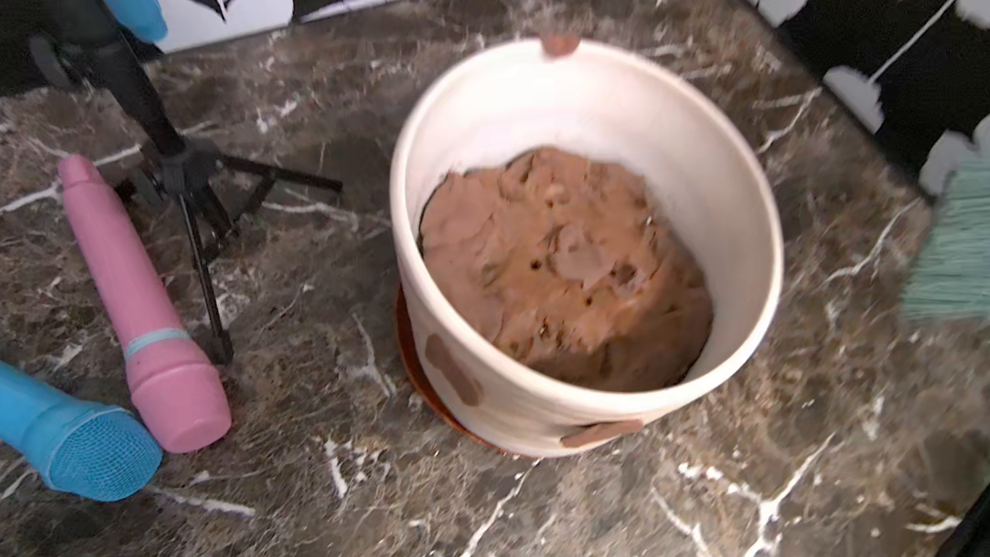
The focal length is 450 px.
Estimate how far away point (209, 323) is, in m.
0.33
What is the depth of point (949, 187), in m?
0.18
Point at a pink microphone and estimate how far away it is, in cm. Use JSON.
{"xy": [174, 381], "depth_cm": 27.3}
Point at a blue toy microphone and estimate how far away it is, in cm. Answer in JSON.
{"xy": [89, 448], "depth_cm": 25.2}
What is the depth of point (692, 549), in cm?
34.2
